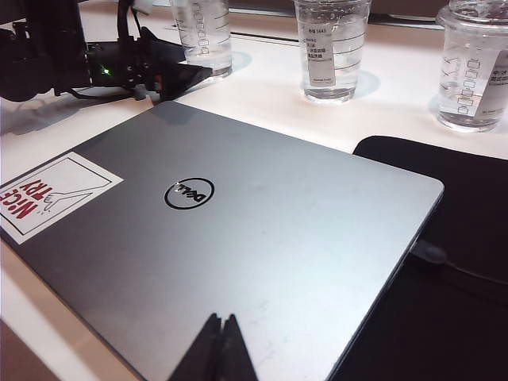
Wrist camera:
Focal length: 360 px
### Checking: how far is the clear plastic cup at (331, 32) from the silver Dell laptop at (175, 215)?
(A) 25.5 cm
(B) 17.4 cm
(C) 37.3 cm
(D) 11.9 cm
(A)

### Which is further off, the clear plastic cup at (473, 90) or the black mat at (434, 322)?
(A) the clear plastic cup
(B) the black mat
(A)

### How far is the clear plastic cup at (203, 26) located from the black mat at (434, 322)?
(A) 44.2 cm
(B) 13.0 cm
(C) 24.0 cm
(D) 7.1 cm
(A)

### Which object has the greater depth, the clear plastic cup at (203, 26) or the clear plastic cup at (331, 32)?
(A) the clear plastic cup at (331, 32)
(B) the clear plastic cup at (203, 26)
(B)

